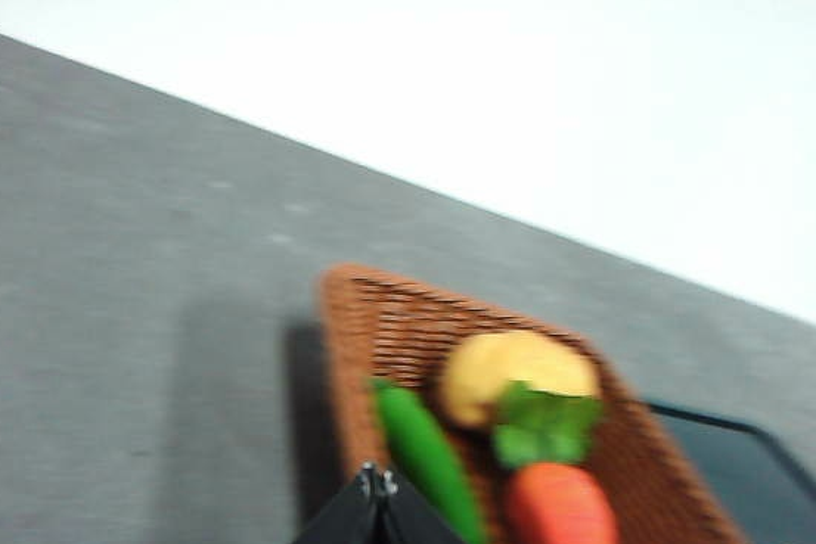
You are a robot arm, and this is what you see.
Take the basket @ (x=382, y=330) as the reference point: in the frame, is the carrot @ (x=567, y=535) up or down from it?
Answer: down
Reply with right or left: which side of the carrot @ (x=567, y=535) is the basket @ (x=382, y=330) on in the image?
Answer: left
